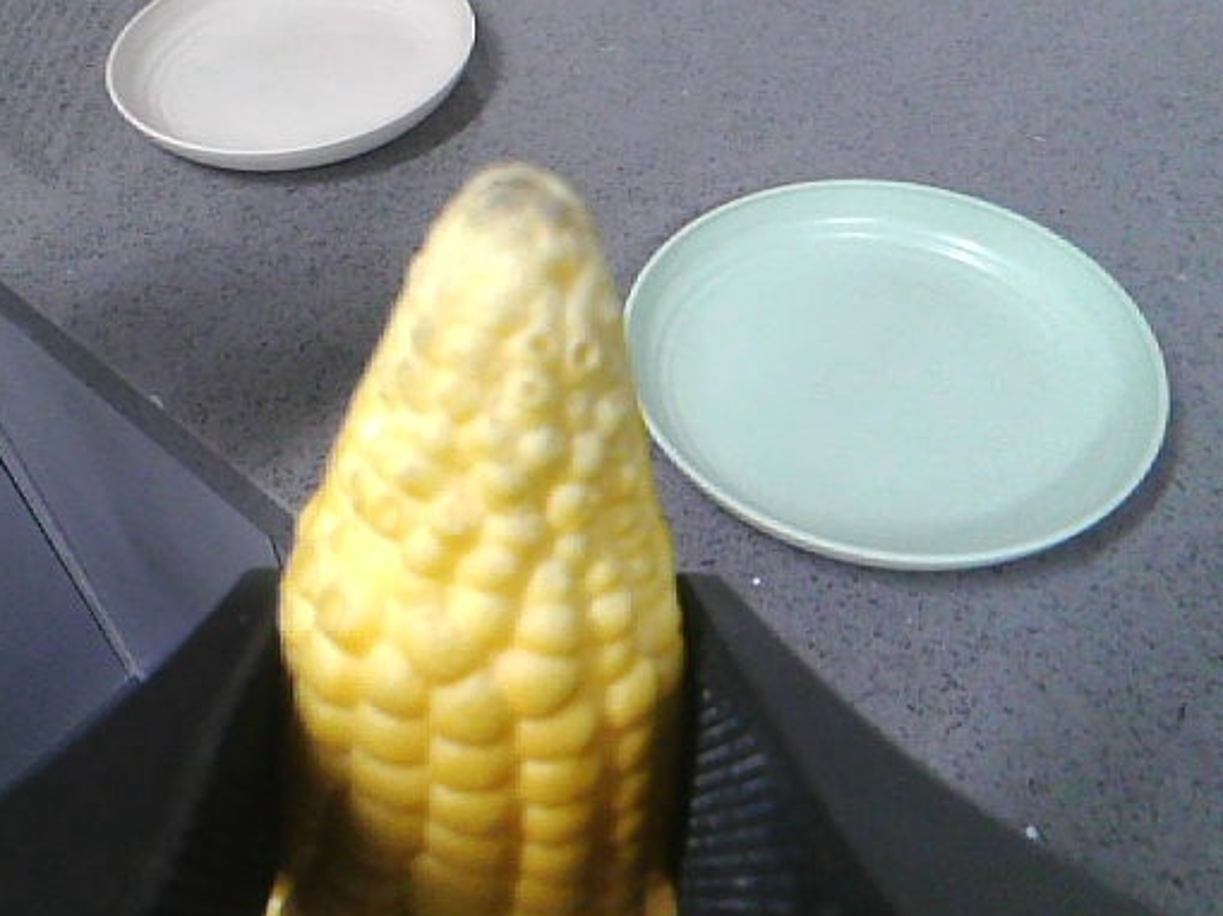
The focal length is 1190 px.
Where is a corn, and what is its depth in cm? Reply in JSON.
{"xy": [480, 617], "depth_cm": 9.1}
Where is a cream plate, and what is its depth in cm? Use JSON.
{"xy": [890, 370], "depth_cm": 47.3}
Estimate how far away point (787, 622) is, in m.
0.408
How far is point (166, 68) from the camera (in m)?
0.666
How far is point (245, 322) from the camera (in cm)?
53.9
